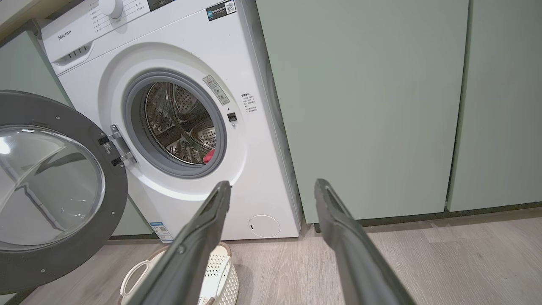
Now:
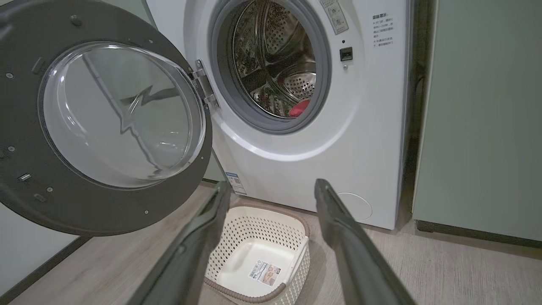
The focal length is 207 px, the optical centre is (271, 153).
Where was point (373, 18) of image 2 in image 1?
[242, 95]
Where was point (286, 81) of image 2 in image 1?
[200, 134]
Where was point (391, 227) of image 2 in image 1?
[297, 235]
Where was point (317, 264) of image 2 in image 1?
[245, 283]
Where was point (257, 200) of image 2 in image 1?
hidden
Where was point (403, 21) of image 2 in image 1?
[259, 97]
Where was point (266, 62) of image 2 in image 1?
[180, 120]
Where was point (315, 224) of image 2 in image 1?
[241, 251]
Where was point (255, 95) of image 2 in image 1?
[172, 148]
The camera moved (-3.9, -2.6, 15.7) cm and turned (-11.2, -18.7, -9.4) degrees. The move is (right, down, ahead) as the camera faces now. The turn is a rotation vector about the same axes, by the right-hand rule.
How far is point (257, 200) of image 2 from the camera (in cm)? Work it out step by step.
Same point in image 1: hidden, so can't triangulate
Estimated depth: about 87.2 cm
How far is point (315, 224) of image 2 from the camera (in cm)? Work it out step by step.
Same point in image 1: (241, 251)
Lens distortion: small
Corrected for the turn = (241, 251) rotated by (11.2, 18.7, 9.4) degrees = (297, 204)
Shift in y = 204 - 224 = -20 px
Pixels from centre = 204 - 153 = 51 px
Depth = (focal length * move down - pixels from centre * move ahead) / shift = (207 * (-2.6) - 51 * 15.7) / (-20) = (-538.2 - 800.7) / (-20) = -1338.9 / (-20) = 66.9 cm
